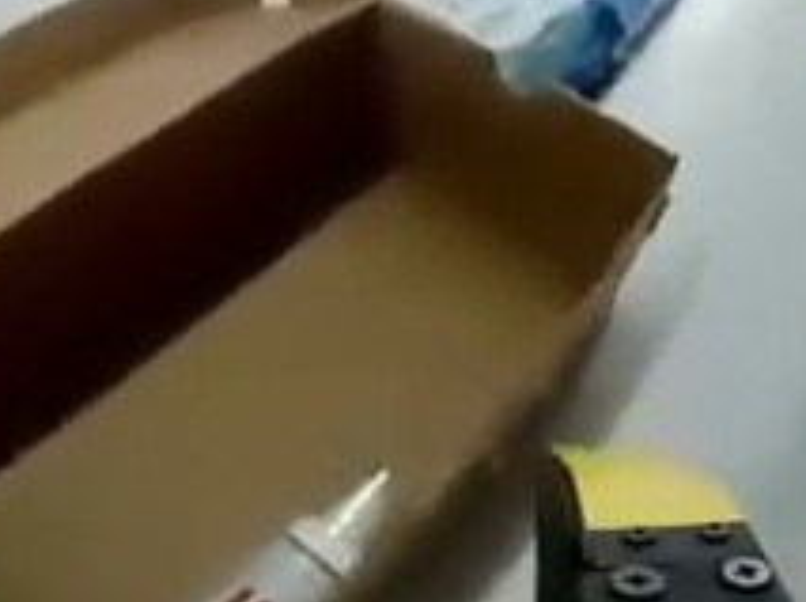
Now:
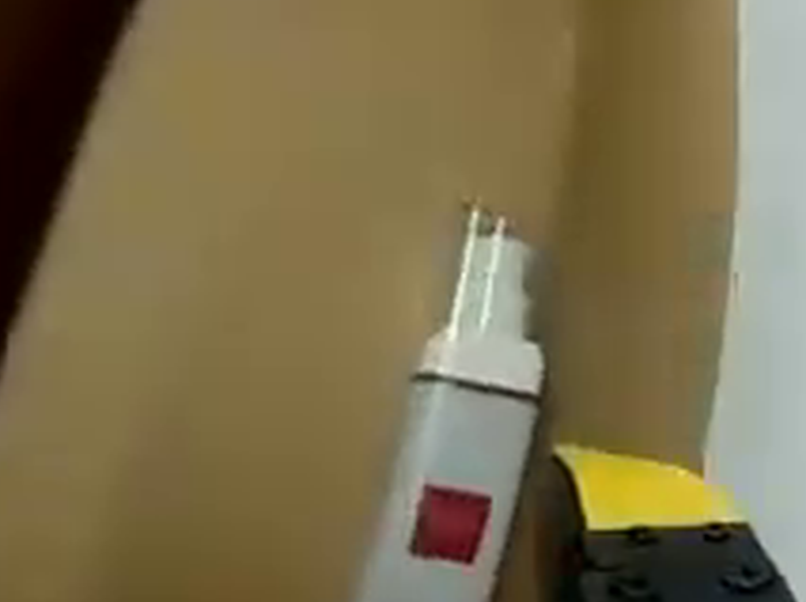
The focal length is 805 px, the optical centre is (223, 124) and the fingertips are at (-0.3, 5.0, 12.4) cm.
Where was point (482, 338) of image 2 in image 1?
[333, 532]
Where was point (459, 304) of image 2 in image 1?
[332, 509]
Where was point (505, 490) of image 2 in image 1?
out of view
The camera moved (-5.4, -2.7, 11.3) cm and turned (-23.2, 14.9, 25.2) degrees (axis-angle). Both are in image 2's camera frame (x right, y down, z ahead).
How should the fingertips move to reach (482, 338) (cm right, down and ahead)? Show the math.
Match in image 1: (333, 532)
Lens distortion: too large to triangulate
Depth ≈ 16.0 cm
Right of the camera ≈ 5.5 cm
Down from the camera ≈ 4.5 cm
From the fingertips = (right, down, depth) − fingertips = (5.5, 4.5, 16.0) − (-0.3, 5.0, 12.4) = (5.8, -0.5, 3.6) cm
Between the fingers? no
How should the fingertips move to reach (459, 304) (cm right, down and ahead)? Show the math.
Match in image 1: (332, 509)
Lens distortion: too large to triangulate
Depth ≈ 17.1 cm
Right of the camera ≈ 5.3 cm
Down from the camera ≈ 4.0 cm
From the fingertips = (right, down, depth) − fingertips = (5.3, 4.0, 17.1) − (-0.3, 5.0, 12.4) = (5.6, -1.0, 4.7) cm
Between the fingers? no
